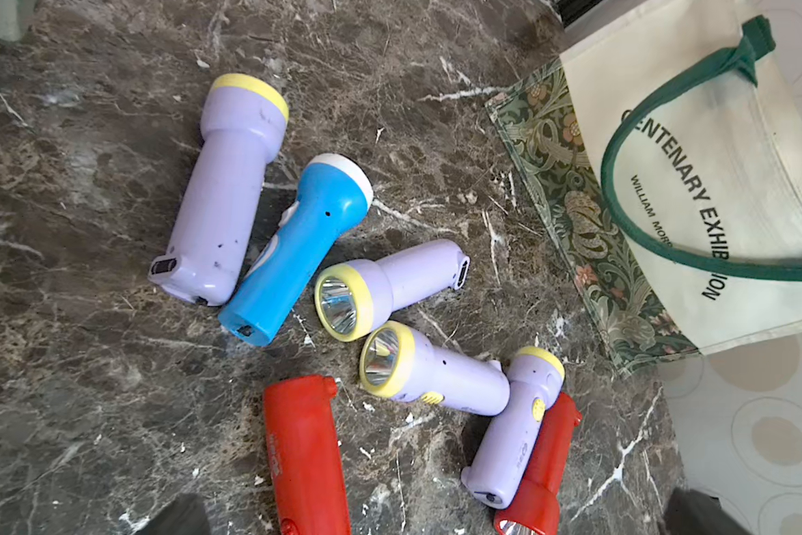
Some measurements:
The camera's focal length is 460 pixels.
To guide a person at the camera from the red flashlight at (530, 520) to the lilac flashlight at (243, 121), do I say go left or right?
left
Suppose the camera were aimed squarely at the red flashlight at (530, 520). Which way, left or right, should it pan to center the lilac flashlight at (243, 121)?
left
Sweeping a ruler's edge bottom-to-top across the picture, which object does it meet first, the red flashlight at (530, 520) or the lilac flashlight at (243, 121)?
the red flashlight
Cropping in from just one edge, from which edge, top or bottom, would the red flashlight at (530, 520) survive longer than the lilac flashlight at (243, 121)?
top
